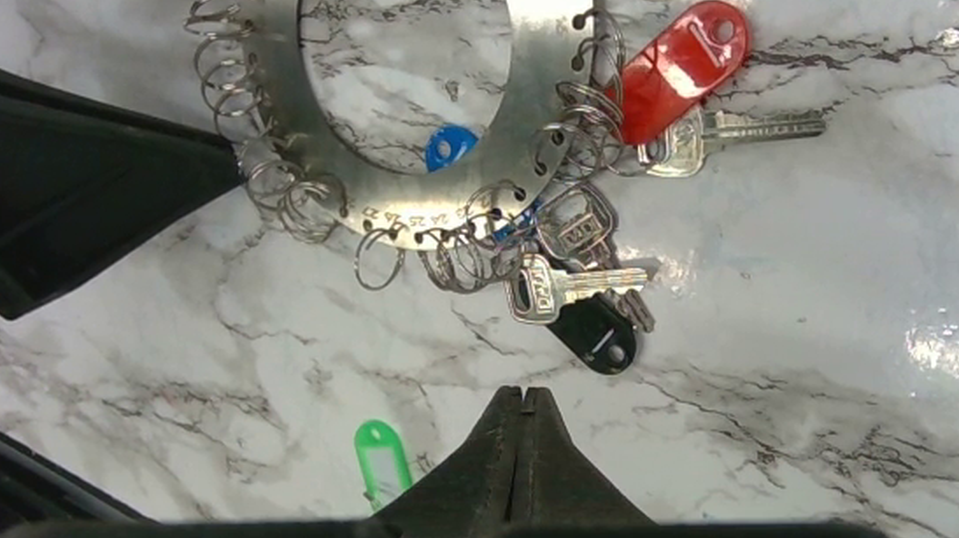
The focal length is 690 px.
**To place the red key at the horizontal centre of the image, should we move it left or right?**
left

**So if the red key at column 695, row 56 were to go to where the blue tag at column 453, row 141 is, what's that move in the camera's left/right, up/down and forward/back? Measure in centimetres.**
left: 7.3 cm, down: 1.3 cm, forward: 4.3 cm

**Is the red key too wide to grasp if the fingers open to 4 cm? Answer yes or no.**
no

